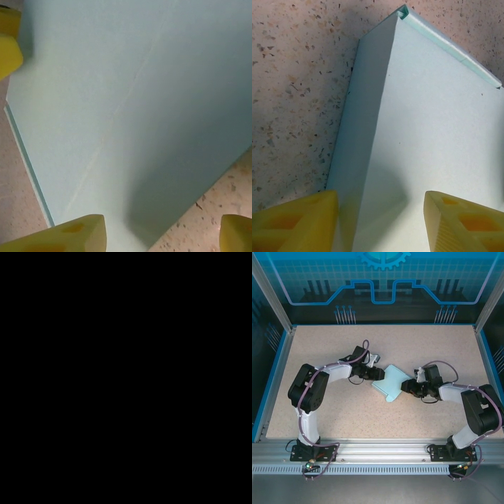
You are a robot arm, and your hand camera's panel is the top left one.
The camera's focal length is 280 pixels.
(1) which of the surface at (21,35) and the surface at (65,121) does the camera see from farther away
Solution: surface at (21,35)
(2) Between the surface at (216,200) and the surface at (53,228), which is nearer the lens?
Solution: surface at (53,228)
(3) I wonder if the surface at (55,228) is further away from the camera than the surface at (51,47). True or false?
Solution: False
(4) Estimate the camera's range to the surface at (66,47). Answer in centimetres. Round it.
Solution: 13
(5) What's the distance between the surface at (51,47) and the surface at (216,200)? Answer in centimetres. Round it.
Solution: 11
